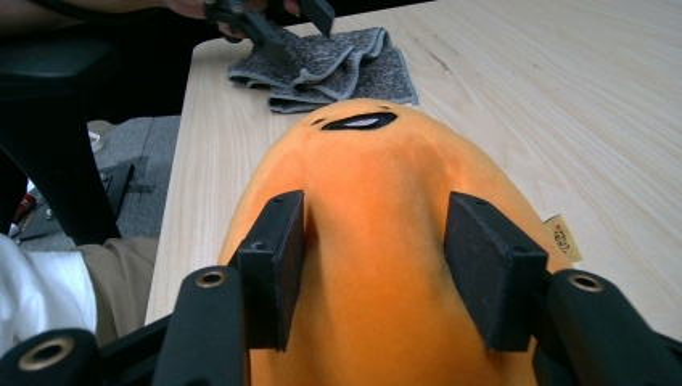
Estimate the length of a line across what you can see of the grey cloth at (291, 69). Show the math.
Real size: about 17.5 cm
Edges: (229, 71), (406, 68)
Apparent size = sqrt((406 - 229)^2 + (71 - 68)^2) = 177 px
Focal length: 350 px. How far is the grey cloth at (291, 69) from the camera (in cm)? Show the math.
Distance = focal length * real size / apparent size = 350 * 17.5 / 177 = 34.6 cm
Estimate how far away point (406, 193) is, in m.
0.10
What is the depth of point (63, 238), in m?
1.13
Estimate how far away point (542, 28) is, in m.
0.40
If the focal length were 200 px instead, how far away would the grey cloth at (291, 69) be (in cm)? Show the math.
Distance = focal length * real size / apparent size = 200 * 17.5 / 177 = 19.8 cm
